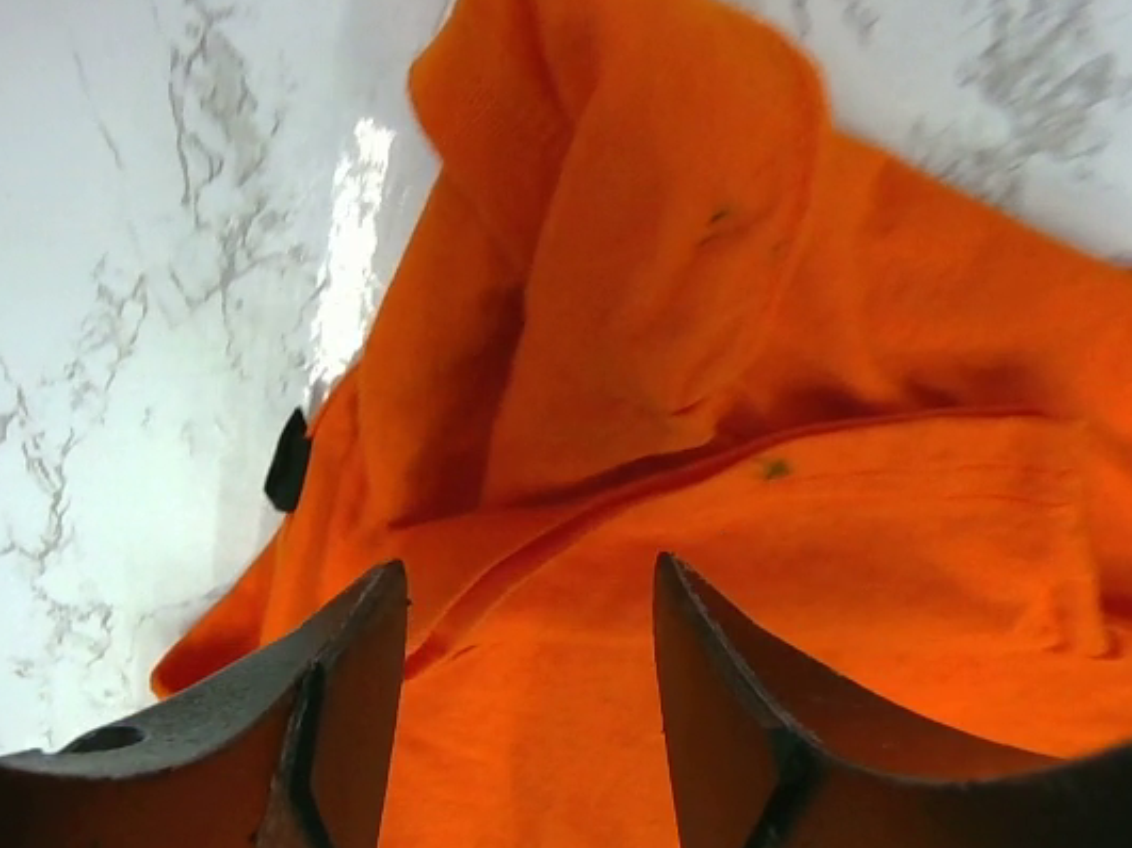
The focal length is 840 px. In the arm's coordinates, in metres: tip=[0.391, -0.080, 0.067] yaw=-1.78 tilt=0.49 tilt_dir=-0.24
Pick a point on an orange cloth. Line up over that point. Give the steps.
Orange cloth: at (687, 324)
Where the gripper would land: (526, 526)
Error right in the image ≈ 0.026 m
Error up in the image ≈ 0.044 m
Image right, in the arm's axes = (cos(yaw), sin(yaw)) = (cos(-1.78), sin(-1.78)) = (-0.208, -0.978)
Image up, in the arm's axes = (-sin(yaw), cos(yaw)) = (0.978, -0.208)
Move = error right × image right + error up × image up = 0.026 × (-0.208, -0.978) + 0.044 × (0.978, -0.208) = (0.038, -0.035) m
Goal = tip + move = (0.391, -0.080) + (0.038, -0.035) = (0.429, -0.115) m
Length of the move = √(0.038² + (-0.035)²) = 0.052 m
Lined up already (within 0.02 m)? 0.052 ≥ 0.02, so no
